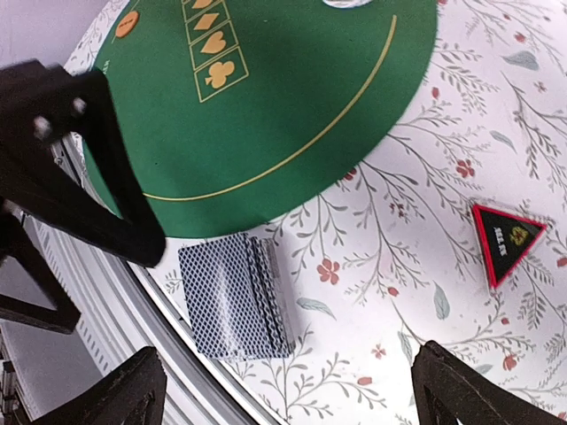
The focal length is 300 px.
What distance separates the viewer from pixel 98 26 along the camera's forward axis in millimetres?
418

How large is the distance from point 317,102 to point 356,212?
0.094 meters

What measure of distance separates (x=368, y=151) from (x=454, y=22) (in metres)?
0.145

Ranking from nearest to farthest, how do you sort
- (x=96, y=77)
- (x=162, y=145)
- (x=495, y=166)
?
1. (x=96, y=77)
2. (x=495, y=166)
3. (x=162, y=145)

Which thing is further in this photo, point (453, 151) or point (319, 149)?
point (319, 149)

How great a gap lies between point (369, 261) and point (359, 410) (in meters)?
0.116

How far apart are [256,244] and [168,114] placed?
18.1cm

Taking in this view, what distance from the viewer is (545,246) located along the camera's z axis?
0.155 metres

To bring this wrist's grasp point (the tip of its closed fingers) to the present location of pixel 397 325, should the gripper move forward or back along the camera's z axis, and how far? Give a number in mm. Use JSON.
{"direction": "forward", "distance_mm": 96}

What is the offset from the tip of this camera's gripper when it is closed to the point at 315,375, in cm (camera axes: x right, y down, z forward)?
(2.2, 7.2, 11.1)

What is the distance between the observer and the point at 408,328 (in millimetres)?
186

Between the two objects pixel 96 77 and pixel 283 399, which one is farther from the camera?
pixel 283 399

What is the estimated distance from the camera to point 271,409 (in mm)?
212

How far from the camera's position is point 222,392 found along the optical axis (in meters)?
0.247

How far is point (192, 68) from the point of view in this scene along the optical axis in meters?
0.288

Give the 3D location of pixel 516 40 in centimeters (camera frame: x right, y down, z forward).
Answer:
(19.4, -14.3, 17.3)

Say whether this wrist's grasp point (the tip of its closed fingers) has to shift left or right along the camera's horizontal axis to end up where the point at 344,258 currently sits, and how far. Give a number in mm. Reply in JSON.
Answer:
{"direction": "right", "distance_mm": 40}

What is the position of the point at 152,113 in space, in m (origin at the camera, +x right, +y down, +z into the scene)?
(-0.146, -0.107, 0.302)

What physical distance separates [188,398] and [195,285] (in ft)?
0.432

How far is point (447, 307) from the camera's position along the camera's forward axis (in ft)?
0.584

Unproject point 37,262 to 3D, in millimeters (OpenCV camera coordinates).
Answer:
(-146, 31, 136)

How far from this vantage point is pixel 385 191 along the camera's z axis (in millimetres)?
204

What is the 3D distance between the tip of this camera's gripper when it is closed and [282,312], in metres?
0.109

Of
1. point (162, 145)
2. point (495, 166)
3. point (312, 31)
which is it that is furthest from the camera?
point (162, 145)

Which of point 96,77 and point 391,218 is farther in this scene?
point 391,218

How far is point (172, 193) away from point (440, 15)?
11.60 inches

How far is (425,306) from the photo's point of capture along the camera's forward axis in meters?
0.184
